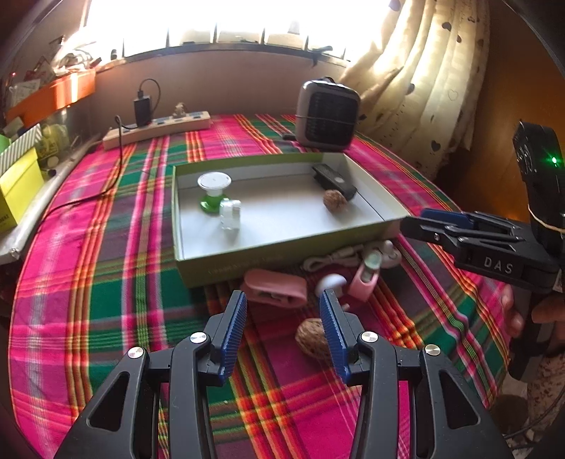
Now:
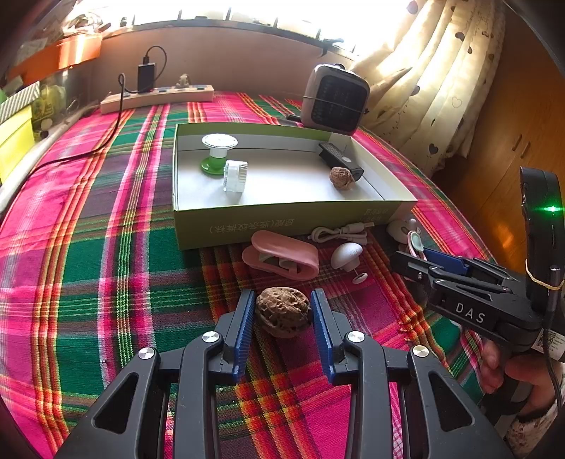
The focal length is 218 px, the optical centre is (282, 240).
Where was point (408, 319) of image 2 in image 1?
[399, 335]
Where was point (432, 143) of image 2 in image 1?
[433, 139]
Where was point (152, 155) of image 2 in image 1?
[156, 196]
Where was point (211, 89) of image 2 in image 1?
[207, 116]
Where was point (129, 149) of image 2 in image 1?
[135, 190]
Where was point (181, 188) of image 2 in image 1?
[184, 231]
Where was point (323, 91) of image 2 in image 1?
[314, 109]
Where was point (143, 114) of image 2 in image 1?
[144, 150]
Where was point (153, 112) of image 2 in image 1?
[154, 146]
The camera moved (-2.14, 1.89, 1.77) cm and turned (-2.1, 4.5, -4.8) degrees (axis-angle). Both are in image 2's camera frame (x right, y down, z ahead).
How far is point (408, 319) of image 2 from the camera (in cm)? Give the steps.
Same point in image 1: (399, 335)
Lens distortion: too large to triangulate
Depth by eye ≈ 14.5 cm
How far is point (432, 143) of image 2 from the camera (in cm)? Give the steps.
Same point in image 1: (433, 139)
Lens distortion: too large to triangulate
Depth by eye ≈ 71.0 cm
